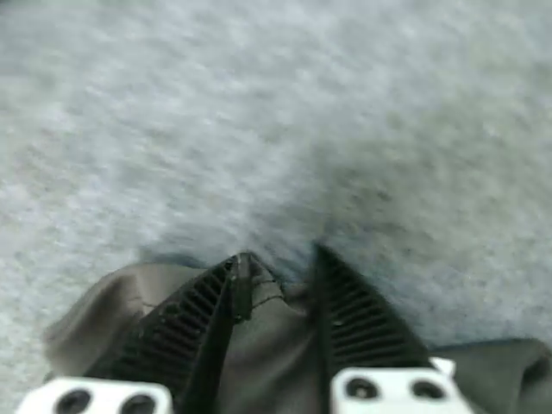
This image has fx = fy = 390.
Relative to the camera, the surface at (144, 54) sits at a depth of 8.4 centimeters.
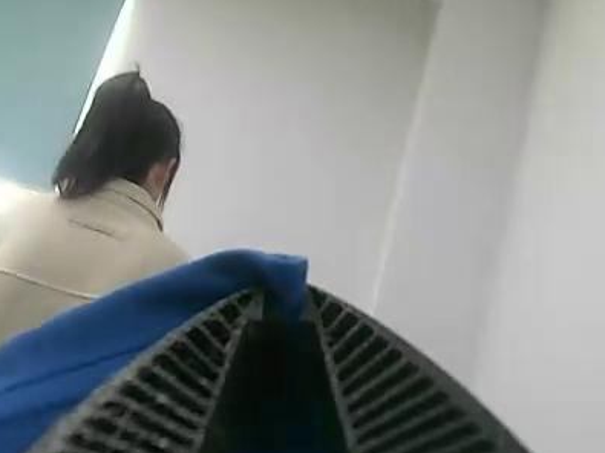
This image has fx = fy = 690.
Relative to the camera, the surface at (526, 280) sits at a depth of 162.4 centimeters.
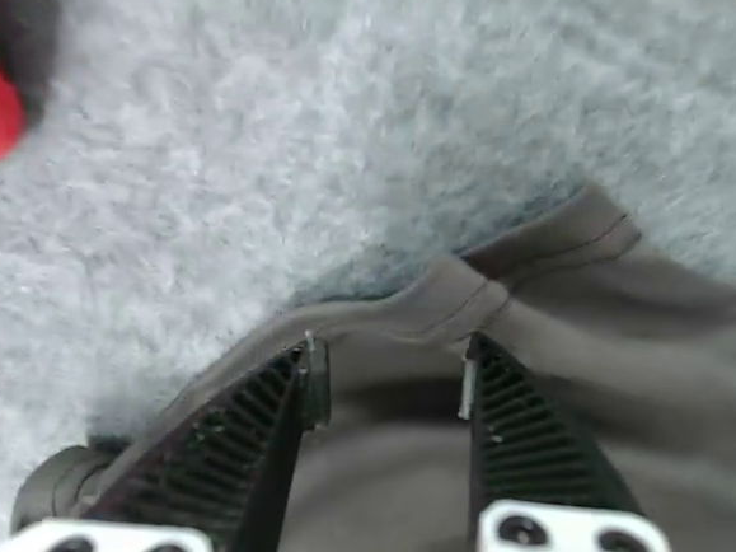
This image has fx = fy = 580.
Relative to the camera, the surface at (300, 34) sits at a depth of 11.7 centimeters.
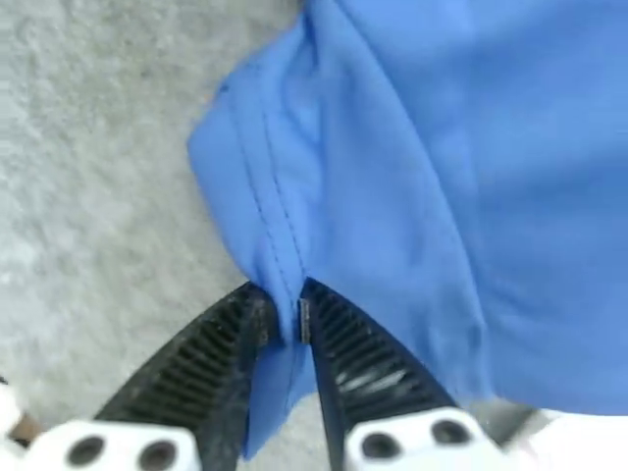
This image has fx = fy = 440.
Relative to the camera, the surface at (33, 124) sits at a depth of 11.7 centimeters.
